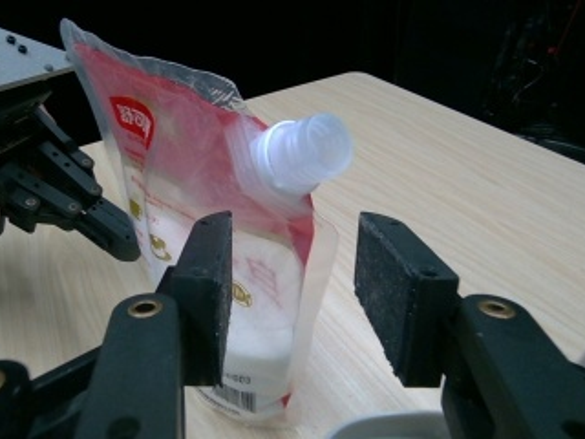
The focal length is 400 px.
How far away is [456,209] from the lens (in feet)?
1.305

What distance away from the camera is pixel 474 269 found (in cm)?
33.7

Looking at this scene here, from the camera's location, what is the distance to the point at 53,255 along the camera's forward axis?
1.102 ft

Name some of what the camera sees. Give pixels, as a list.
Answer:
- pouch (183,183)

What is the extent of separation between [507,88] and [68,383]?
6.518ft

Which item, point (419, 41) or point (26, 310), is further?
point (419, 41)

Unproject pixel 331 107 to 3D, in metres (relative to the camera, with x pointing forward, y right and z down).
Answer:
(0.575, 0.055, -0.161)

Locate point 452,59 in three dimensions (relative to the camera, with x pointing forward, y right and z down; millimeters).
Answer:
(1446, 562, -566)

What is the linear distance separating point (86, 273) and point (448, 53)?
1.471 meters

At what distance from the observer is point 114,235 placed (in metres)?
0.247

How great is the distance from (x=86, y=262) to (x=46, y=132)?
130mm

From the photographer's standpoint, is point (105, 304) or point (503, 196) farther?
point (503, 196)

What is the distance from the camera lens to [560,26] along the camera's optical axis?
1.623 m

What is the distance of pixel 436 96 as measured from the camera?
5.018ft

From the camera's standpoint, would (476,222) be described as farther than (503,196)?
No

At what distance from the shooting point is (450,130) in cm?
52.4

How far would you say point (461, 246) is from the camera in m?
0.359

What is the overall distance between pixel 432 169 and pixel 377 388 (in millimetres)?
274
